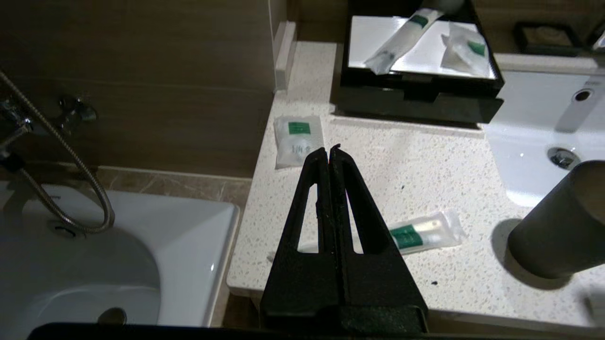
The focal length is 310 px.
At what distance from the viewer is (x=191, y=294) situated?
538mm

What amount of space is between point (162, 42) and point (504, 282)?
0.522 meters

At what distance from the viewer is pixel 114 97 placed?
543 mm

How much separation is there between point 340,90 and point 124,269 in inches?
27.36

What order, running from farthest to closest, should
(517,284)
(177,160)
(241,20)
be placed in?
(177,160) → (241,20) → (517,284)

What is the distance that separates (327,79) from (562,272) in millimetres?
396

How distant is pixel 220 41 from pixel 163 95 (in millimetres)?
166

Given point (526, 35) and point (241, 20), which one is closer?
point (241, 20)

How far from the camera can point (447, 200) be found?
37.0cm

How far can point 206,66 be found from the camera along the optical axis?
0.466m

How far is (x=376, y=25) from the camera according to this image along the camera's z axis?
1.583 ft

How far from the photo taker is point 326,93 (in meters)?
0.491

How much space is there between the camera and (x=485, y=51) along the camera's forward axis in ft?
1.368

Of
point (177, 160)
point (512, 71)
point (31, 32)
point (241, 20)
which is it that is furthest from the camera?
point (177, 160)

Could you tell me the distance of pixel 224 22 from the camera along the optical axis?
15.93 inches

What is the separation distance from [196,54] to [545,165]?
65.6cm

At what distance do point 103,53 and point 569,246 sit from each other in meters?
0.623

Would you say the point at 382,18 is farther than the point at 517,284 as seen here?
Yes

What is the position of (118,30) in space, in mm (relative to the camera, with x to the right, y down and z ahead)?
(-260, -203, 432)

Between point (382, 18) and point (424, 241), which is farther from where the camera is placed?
point (382, 18)

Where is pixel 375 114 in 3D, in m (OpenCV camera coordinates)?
(0.109, -0.090, 0.461)

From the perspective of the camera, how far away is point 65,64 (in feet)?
1.622

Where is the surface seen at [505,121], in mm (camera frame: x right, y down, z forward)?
(413, -106, 619)
